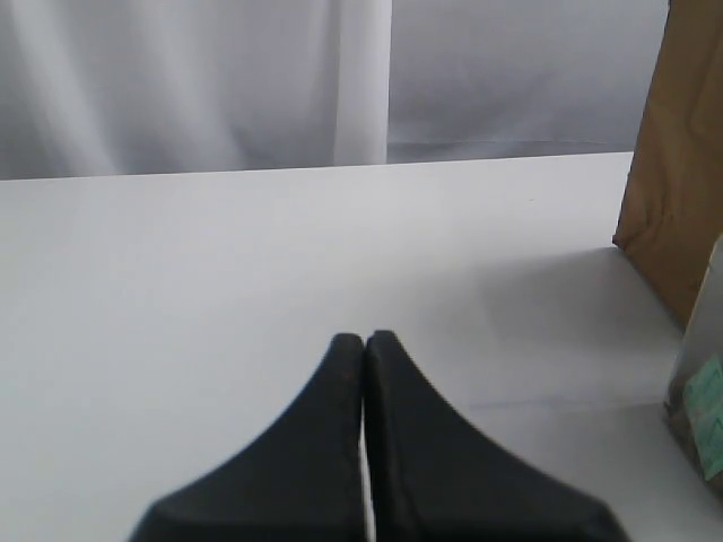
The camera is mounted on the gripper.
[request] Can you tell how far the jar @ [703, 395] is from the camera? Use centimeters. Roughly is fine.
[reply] 28 cm
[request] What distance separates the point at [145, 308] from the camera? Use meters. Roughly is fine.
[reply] 0.44 m
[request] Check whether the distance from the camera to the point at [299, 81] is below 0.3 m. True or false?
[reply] false
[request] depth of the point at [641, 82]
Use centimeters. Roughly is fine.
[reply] 77 cm
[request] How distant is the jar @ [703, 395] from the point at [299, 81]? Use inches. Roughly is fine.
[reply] 21 in
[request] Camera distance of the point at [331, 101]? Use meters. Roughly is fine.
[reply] 0.69 m
